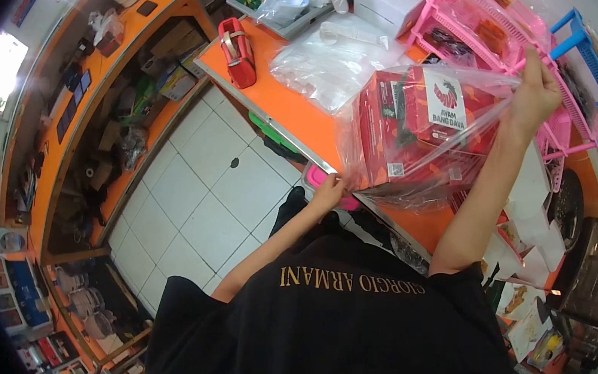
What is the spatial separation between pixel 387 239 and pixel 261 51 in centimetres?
116.4

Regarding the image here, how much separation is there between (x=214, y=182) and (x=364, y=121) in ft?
4.403

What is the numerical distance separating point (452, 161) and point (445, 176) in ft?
0.090

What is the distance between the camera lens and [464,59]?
50.1cm

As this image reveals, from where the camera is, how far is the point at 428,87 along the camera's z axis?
24.0cm

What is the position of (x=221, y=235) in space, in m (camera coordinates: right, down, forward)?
(-0.523, 0.326, 1.447)

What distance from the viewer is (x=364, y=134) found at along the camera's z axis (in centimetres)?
34.8

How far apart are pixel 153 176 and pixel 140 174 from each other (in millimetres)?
122

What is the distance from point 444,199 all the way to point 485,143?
12.22 inches

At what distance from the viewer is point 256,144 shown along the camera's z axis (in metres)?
1.500

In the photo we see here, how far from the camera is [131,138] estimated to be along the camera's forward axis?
4.124 ft

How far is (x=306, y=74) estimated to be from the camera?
0.512m

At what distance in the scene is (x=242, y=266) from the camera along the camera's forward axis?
400 mm

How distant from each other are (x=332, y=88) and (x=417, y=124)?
347 millimetres

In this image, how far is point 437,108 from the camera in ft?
0.779

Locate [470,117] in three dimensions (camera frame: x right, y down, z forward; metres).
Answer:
(0.232, -0.092, 0.237)

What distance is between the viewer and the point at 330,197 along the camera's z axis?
0.440 m

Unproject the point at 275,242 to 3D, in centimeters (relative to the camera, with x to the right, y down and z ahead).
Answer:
(-4.4, 9.9, 40.7)
